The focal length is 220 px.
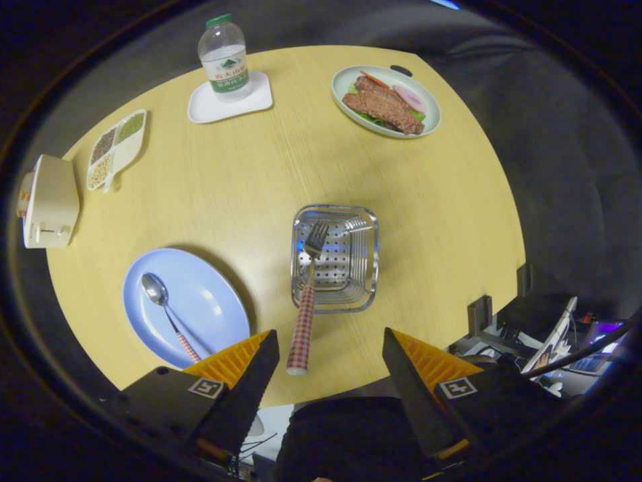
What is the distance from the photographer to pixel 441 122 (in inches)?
12.70

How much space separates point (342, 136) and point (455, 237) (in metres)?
0.26

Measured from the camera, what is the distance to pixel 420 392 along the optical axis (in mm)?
64

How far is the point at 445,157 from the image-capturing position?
31.9 cm

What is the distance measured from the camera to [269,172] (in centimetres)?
28.0

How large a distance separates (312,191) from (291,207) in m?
0.04

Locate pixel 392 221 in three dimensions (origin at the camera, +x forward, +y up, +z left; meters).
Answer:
(0.298, 0.033, -0.101)

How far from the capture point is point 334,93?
0.870ft

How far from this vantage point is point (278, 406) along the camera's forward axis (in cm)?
25.8

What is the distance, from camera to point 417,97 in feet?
0.96

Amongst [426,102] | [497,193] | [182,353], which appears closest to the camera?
[182,353]

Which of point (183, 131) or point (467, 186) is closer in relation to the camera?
point (183, 131)

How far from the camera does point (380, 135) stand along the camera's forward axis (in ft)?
1.00

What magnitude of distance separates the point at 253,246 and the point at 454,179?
1.141ft

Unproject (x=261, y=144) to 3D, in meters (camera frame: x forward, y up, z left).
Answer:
(0.278, 0.157, 0.087)

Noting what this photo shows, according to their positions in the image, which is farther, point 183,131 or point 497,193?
point 497,193

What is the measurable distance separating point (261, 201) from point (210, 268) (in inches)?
4.59

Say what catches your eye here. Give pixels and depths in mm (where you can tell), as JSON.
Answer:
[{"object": "fork", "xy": [305, 301]}, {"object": "wire cutlery holder", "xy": [366, 258]}, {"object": "white coaster", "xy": [253, 100], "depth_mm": 270}, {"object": "spoon", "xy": [155, 289], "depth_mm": 235}, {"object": "water bottle", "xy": [225, 57]}, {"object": "blue plate", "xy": [210, 301], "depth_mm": 254}]
